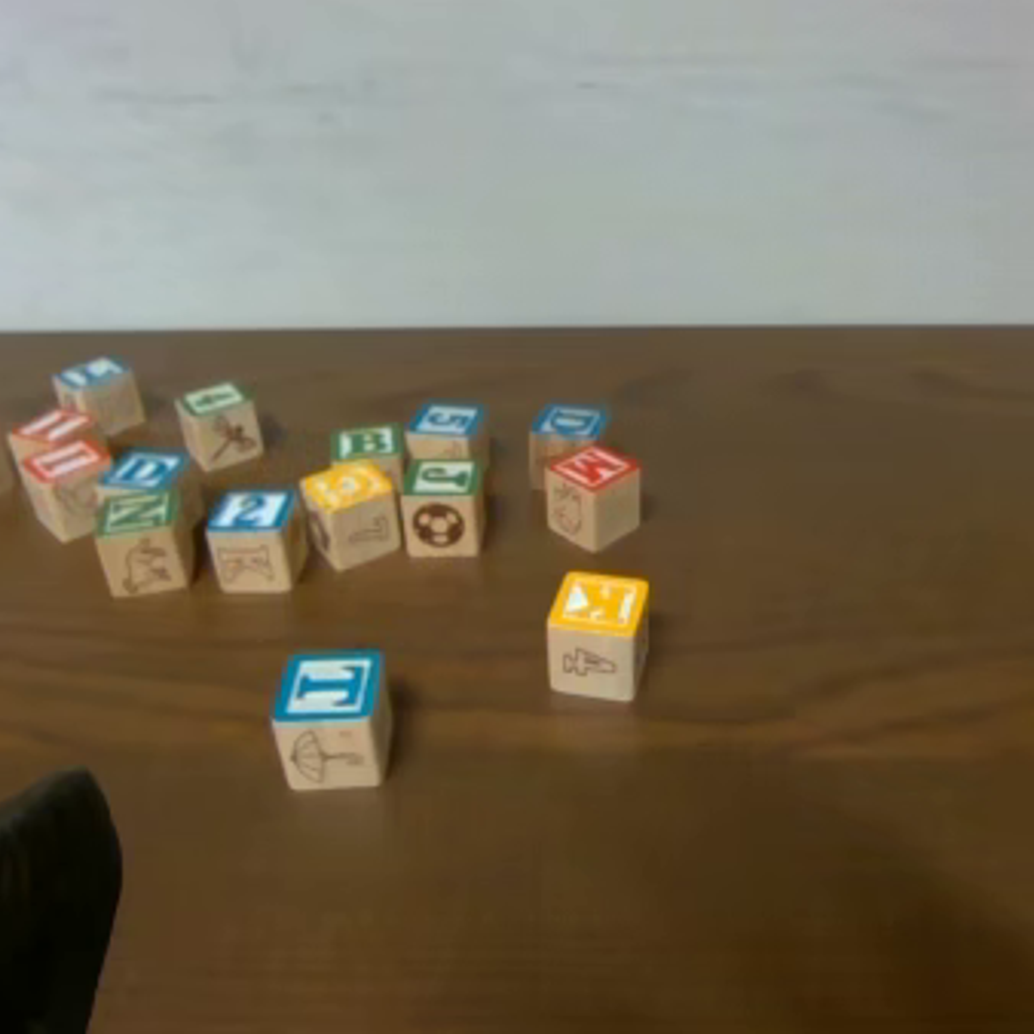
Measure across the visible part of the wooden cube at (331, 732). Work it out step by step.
Real size ≈ 4.1 cm
Endpoints: (331, 653), (331, 787)
Apparent size = 787 - 653 = 134 px
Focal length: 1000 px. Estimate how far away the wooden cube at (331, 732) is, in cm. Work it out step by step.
Depth = focal length * real size / apparent size = 1000 * 4.1 / 134 = 30.6 cm
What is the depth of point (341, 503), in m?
0.396
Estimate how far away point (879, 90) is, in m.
0.530
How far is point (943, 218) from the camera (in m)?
0.565
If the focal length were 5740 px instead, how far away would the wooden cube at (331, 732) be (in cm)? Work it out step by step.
Depth = focal length * real size / apparent size = 5740 * 4.1 / 134 = 175.6 cm
